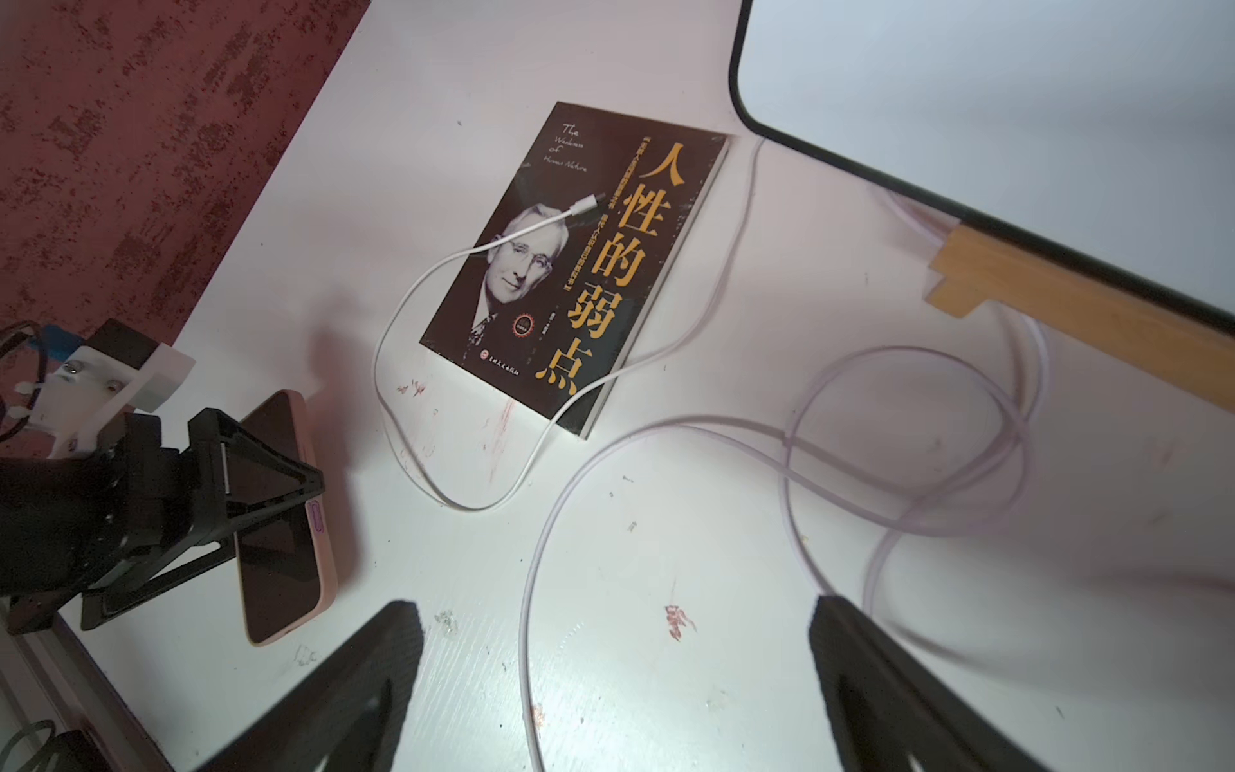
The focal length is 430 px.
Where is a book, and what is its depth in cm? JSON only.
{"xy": [538, 320], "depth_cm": 28.9}
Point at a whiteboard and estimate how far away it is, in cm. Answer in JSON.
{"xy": [1048, 116], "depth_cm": 15.7}
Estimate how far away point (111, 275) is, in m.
0.43
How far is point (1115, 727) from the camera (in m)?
0.17
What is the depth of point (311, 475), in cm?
28.6
